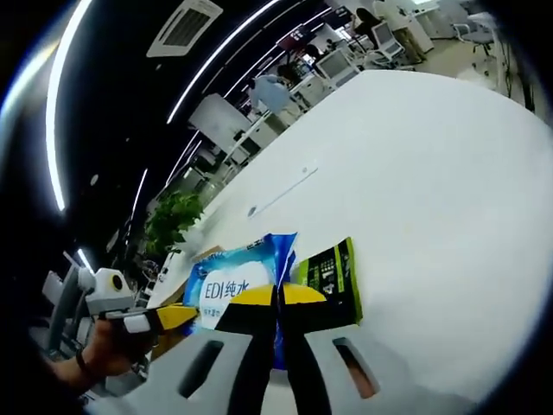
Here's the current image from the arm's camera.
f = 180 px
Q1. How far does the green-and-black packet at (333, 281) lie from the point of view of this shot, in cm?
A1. approximately 21.1 cm

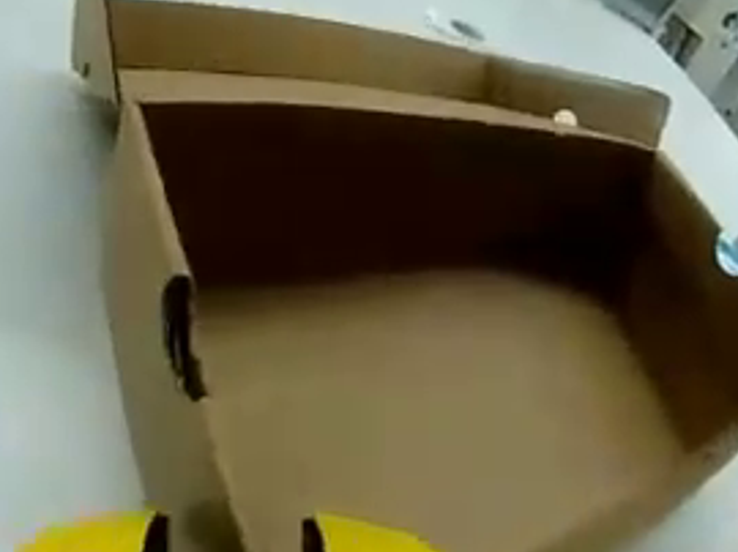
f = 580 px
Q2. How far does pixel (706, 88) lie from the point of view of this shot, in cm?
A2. approximately 323.9 cm

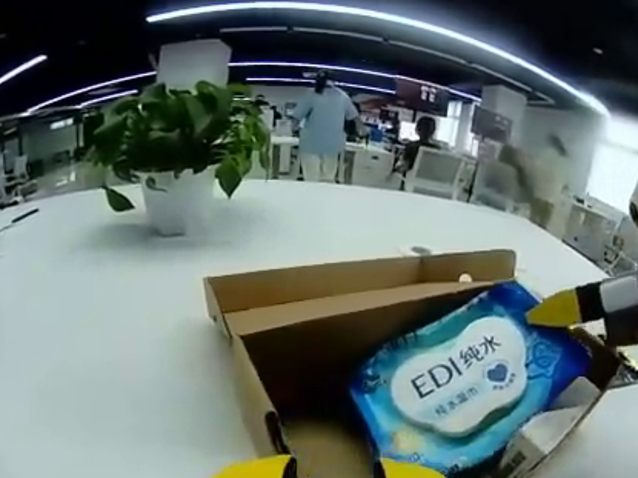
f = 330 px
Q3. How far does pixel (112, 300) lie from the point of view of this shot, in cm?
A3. approximately 36.4 cm

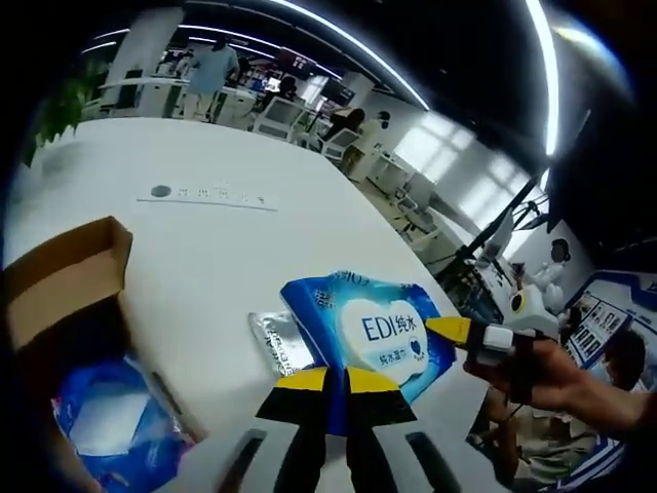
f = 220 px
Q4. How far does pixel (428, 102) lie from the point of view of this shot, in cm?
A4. approximately 348.9 cm

